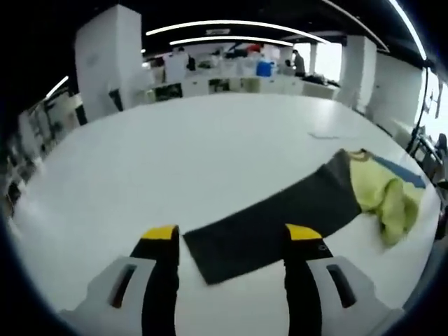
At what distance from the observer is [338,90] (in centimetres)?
194.2

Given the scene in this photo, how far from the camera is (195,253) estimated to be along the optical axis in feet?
0.58

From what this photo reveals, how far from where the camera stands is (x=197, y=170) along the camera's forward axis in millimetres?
314

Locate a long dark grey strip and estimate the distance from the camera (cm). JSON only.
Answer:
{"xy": [273, 220], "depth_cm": 21.5}

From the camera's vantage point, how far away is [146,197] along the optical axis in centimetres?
25.3

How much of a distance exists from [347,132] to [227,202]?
609 millimetres

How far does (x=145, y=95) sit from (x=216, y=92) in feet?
9.02

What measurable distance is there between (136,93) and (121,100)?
13.89 inches

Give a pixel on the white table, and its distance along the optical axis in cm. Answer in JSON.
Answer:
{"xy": [175, 161], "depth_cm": 34.1}

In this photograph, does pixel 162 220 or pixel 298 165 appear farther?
pixel 298 165

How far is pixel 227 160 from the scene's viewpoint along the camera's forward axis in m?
0.34

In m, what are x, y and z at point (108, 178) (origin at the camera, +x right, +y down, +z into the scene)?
(-0.314, 0.034, 0.292)

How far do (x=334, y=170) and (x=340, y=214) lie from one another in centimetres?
12.5

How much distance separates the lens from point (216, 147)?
0.38 meters

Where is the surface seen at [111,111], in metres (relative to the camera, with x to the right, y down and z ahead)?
(-1.250, -0.580, 1.130)

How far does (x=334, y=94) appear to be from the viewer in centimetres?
207.4

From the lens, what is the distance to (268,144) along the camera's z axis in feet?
1.28

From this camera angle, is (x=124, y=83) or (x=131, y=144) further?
(x=124, y=83)

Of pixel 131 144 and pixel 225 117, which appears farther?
pixel 225 117
